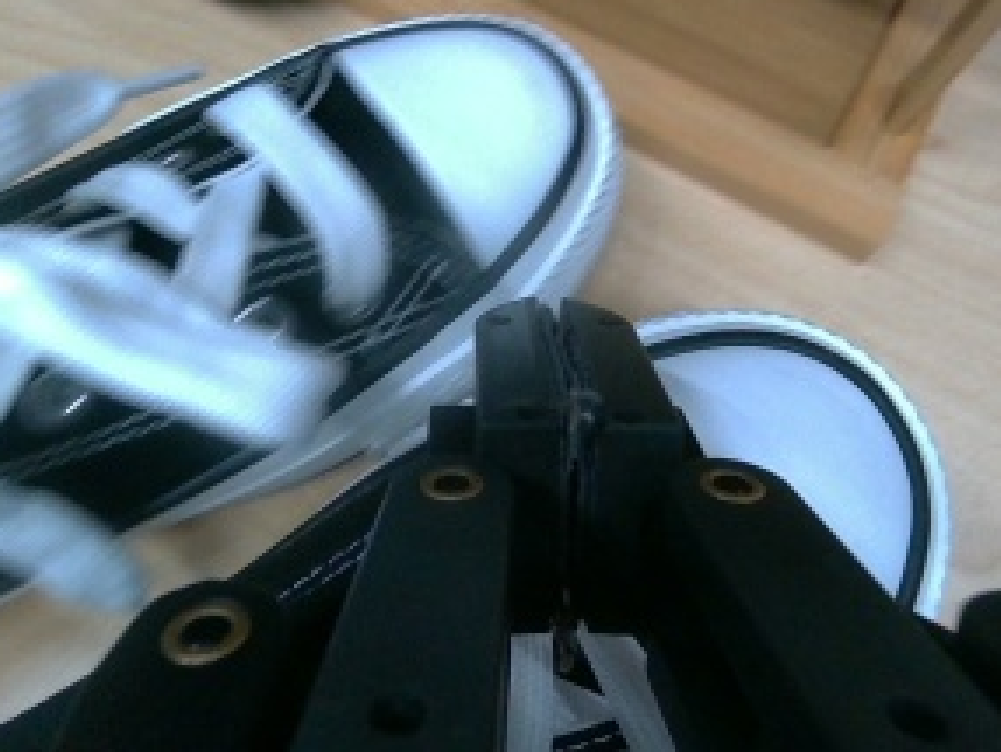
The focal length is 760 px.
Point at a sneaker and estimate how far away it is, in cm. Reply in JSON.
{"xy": [124, 341], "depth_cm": 9.5}
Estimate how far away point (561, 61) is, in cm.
15.7
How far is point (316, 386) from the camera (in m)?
0.101
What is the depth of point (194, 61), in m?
0.207
